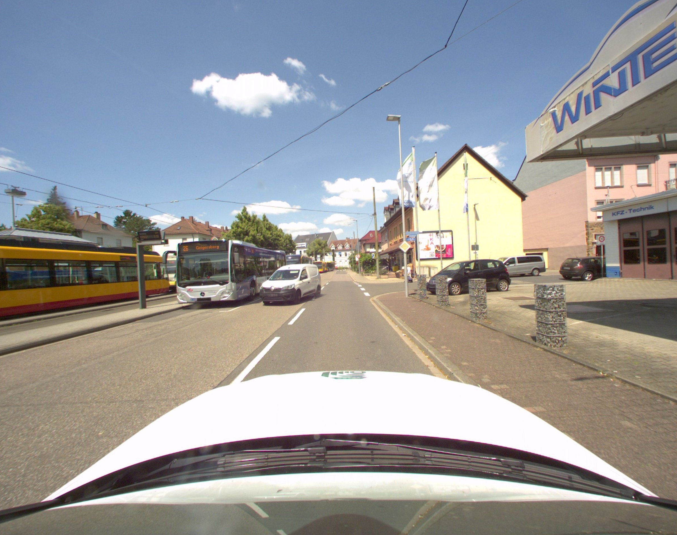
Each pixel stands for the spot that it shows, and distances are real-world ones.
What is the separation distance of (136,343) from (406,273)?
20.8 m

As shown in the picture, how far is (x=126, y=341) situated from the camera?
6.31m

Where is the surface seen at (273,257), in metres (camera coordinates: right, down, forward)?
(-4.53, -0.68, 18.96)

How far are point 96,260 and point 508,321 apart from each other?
754 inches

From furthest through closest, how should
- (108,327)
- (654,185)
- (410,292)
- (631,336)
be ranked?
(654,185) > (410,292) > (108,327) > (631,336)

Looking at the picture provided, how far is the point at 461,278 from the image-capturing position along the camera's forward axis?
12.2 m

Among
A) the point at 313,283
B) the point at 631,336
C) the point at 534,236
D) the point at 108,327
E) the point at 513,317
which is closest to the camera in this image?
the point at 631,336

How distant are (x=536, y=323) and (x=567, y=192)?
3472cm

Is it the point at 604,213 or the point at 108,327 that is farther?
the point at 604,213

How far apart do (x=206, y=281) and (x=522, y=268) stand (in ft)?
82.0

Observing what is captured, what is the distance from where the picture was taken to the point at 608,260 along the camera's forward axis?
611 inches

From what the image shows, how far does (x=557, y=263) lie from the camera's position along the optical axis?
3194 cm

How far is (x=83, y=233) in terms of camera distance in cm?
5407

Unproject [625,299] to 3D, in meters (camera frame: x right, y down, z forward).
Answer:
(8.67, 0.96, 8.19)

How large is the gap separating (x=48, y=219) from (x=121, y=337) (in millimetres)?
56751

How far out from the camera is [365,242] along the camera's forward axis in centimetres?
7289

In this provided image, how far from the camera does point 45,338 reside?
21.4ft

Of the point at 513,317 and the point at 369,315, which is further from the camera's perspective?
the point at 369,315

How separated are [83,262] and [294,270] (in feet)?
44.5

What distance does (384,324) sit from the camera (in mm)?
7379

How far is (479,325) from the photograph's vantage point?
243 inches

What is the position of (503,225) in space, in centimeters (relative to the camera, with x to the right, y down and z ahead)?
(1669, -422, 2755)
